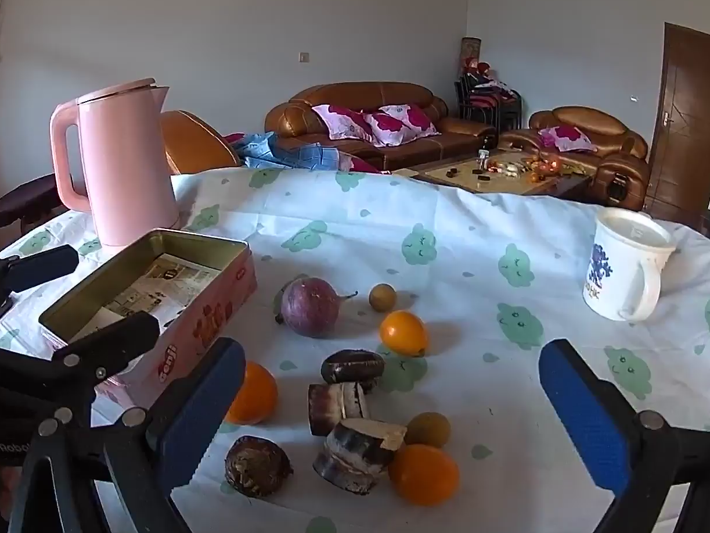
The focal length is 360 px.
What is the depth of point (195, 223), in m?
0.479
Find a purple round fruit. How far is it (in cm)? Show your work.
Position in the image: (309, 307)
Endpoints: (300, 334), (322, 279)
Span in the image = sqrt((322 - 300)^2 + (334 - 279)^2) = 59 px
Real span: about 4.8 cm
Distance from the camera = focal length * real span / span in the image = 360 * 4.8 / 59 = 29.3 cm
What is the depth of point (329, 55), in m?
2.875
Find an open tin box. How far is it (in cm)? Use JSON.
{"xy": [155, 286], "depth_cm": 33.3}
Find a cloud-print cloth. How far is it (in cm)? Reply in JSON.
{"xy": [503, 217], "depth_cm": 43.8}
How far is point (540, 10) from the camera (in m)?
3.388
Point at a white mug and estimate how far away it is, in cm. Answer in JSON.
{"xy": [628, 268], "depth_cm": 28.7}
